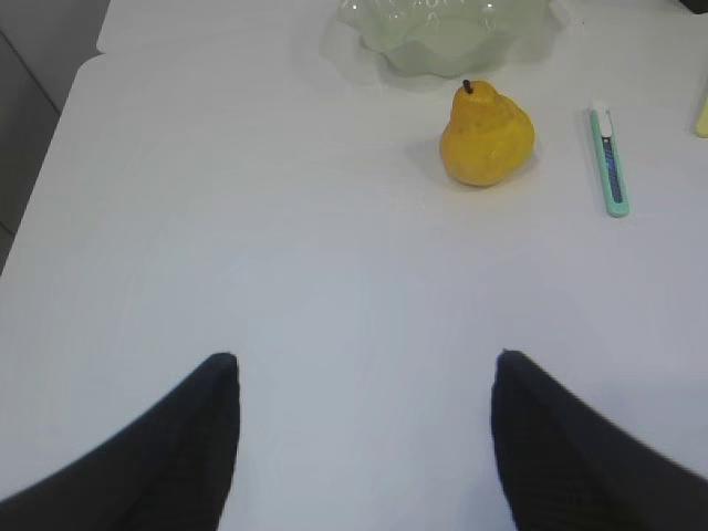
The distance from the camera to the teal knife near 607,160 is forty-five centimetres.
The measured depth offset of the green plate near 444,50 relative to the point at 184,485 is fifty centimetres.
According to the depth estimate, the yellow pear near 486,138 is forty-one centimetres from the camera.
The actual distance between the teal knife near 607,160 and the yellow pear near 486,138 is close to eleven centimetres.
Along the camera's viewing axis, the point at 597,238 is forty-one centimetres out.
